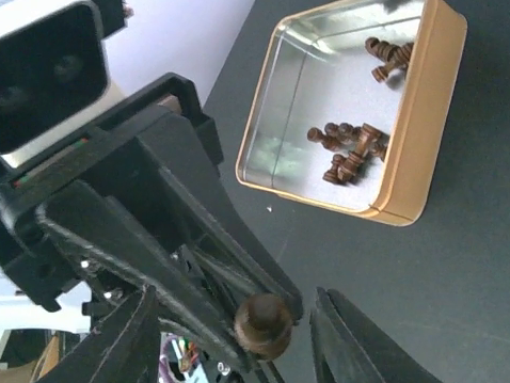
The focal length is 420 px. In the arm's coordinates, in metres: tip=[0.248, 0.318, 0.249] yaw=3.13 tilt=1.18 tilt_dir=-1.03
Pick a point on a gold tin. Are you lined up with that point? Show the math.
Gold tin: at (432, 111)
Spot straight below the gripper: (293, 316)
Error right in the picture ≈ -0.036 m, after correcting for the viewing angle (in raw pixels, the point is right of the landing spot)
Error up in the picture ≈ 0.162 m
Picture right, in the arm's axes = (cos(yaw), sin(yaw)) = (cos(3.13), sin(3.13)) = (-1.000, 0.012)
Picture up, in the arm's axes = (-sin(yaw), cos(yaw)) = (-0.012, -1.000)
Move = error right * picture right + error up * picture up = -0.036 * (-1.000, 0.012) + 0.162 * (-0.012, -1.000) = (0.034, -0.162) m
New position = tip + move = (0.248, 0.318) + (0.034, -0.162) = (0.282, 0.156) m
Length of the move = sqrt(0.034^2 + (-0.162)^2) = 0.166 m
Lined up (within 0.02 m)? 0.166 >= 0.02, so no
